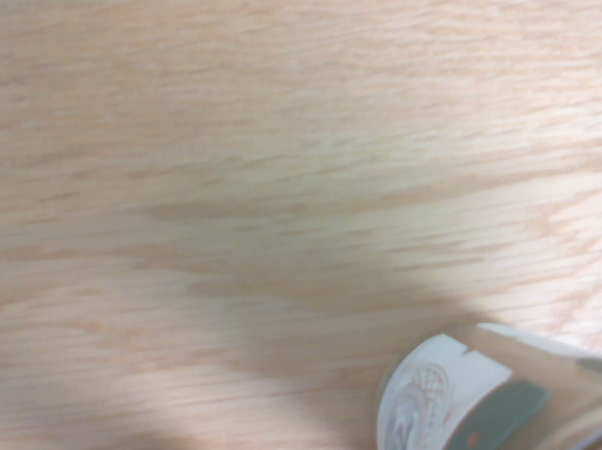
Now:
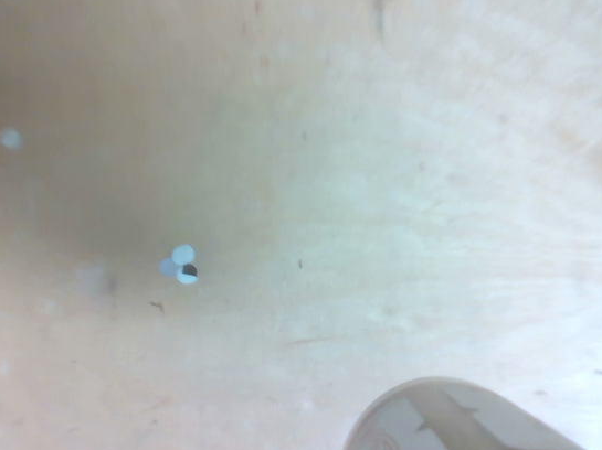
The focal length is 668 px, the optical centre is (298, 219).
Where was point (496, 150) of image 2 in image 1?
out of view
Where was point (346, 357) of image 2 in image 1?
out of view
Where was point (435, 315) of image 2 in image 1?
out of view
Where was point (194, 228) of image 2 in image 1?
out of view
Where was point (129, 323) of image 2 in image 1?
out of view
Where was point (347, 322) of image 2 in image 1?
out of view
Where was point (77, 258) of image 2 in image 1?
out of view
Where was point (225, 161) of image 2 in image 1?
out of view
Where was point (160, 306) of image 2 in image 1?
out of view
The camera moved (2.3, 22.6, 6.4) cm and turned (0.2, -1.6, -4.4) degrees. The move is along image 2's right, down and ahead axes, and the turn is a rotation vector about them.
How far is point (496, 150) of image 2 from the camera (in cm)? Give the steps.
Match in image 1: out of view, so can't triangulate
Estimated depth ≈ 28.1 cm
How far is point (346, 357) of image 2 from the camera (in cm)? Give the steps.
Match in image 1: out of view, so can't triangulate
Estimated depth ≈ 27.8 cm
